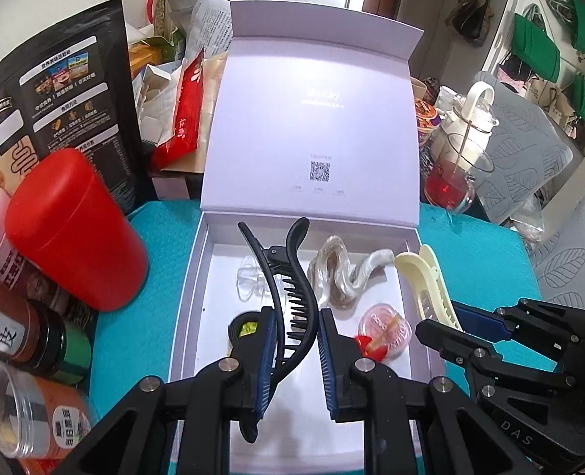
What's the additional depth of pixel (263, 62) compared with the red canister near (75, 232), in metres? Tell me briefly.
0.095 metres farther.
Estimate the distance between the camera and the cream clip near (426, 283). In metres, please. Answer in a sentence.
That's 0.150 metres.
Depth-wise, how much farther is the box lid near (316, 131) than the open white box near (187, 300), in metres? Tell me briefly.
Estimated 0.044 metres.
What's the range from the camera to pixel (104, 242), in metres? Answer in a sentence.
Its depth is about 0.180 metres.
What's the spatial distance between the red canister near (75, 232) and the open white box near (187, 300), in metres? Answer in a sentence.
That's roughly 0.110 metres.
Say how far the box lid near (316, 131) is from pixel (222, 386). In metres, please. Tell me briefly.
Roughly 0.236 metres.
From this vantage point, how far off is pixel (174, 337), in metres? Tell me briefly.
0.169 metres from the camera.
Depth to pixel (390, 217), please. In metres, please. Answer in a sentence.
It's about 0.248 metres away.
